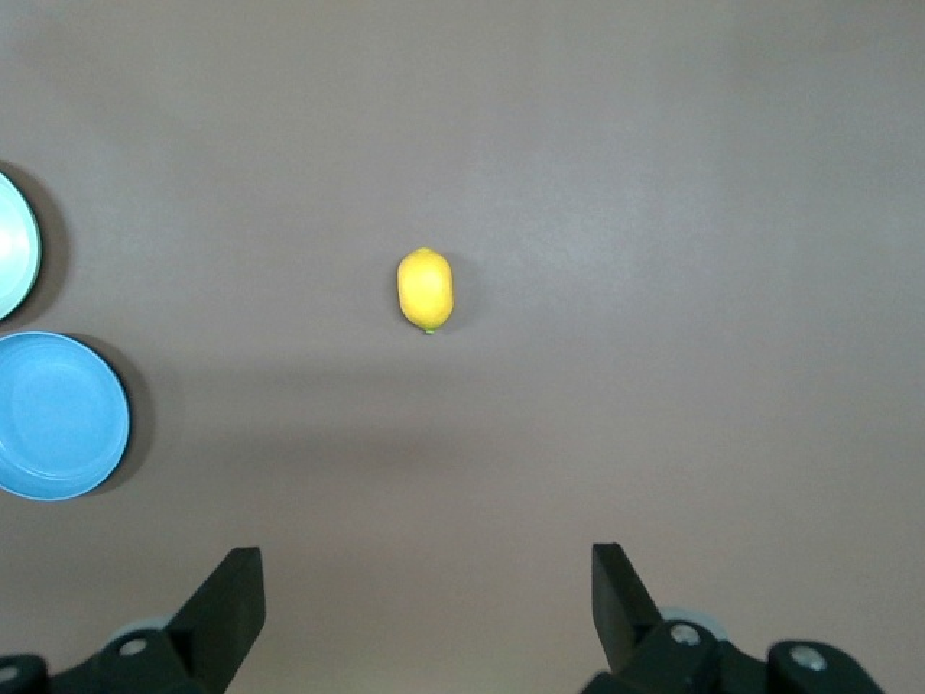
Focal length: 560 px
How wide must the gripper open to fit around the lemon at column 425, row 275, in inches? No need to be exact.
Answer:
2
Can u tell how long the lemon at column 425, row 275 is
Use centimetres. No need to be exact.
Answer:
9
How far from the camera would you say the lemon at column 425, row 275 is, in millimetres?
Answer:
586
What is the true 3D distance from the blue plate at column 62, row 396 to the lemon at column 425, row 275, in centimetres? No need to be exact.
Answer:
46
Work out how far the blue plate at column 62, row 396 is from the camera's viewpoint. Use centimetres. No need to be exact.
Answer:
66
